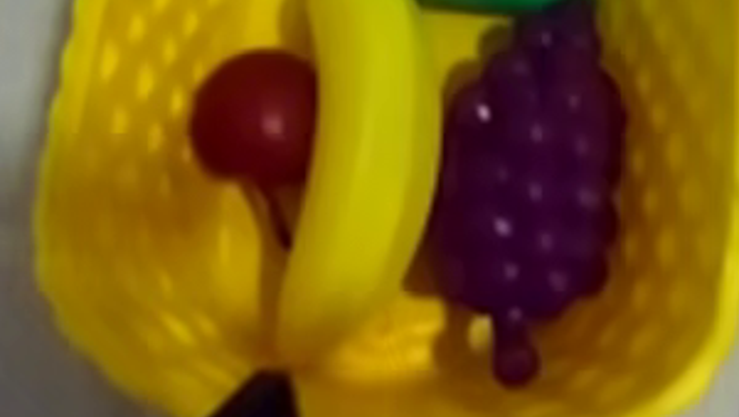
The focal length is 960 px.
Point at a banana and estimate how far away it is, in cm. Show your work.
Location: (373, 173)
Edge pixels: (313, 153), (438, 165)
Apparent span = √((438 - 313)² + (165 - 153)²) = 126 px
Actual span ≈ 3.9 cm
Distance = focal length · actual span / apparent span = 960 · 3.9 / 126 = 29.7 cm
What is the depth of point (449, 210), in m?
0.296
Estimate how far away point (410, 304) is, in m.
0.318
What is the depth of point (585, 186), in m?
0.294
